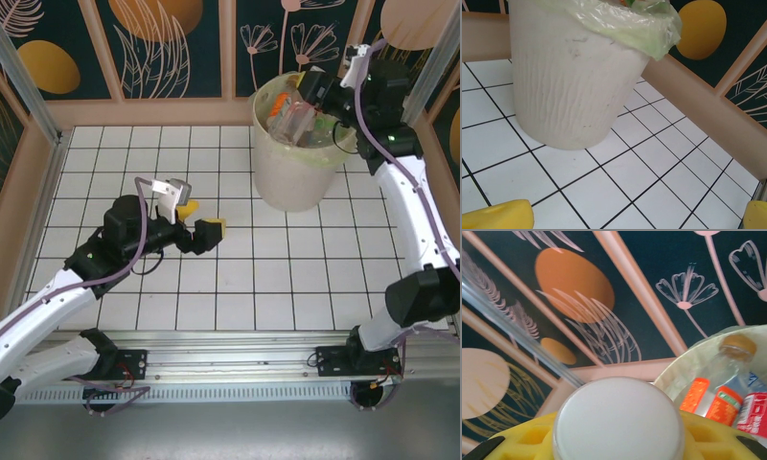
distance left right from fingers to the yellowish-green liner bag @ column 641, row 30? Tell me briefly. -> 0.5 cm right, roughly.
Range to the yellowish-green liner bag @ column 641, row 30? Tell me briefly. -> The depth is 28.4 cm.
